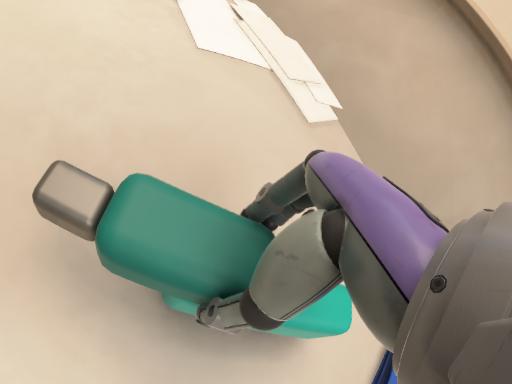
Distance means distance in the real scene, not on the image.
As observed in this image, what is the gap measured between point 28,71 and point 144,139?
183 millimetres

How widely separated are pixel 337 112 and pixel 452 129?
577 millimetres

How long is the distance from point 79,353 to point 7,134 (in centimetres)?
21.4

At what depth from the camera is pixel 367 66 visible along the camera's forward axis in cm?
102.4

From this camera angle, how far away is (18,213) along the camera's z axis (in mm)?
149

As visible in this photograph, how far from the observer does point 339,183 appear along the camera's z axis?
9.1 cm

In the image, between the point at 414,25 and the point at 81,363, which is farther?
the point at 414,25

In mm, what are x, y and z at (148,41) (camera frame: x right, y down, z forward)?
(-179, -251, 343)

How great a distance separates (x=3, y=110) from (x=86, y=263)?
0.189 meters

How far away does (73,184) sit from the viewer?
120 mm

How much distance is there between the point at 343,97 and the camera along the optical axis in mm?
1147

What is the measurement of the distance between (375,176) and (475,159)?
1165 mm

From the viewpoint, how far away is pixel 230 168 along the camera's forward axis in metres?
0.341

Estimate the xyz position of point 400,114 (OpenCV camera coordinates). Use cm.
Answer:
(66.1, -35.5, 98.9)

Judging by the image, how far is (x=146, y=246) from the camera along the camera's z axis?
0.375ft

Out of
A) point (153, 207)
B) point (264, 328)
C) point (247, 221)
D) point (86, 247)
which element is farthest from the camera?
point (86, 247)

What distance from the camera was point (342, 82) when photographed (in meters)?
1.128

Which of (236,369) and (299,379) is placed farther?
(299,379)

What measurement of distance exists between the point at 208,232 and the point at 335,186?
7.5 centimetres

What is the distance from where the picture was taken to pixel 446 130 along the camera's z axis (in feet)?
2.841

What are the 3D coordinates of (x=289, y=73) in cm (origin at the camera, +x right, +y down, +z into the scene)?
(9.0, -31.9, 62.6)

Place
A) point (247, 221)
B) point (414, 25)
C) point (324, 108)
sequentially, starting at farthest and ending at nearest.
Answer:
point (414, 25)
point (324, 108)
point (247, 221)

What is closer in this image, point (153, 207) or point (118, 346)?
point (153, 207)
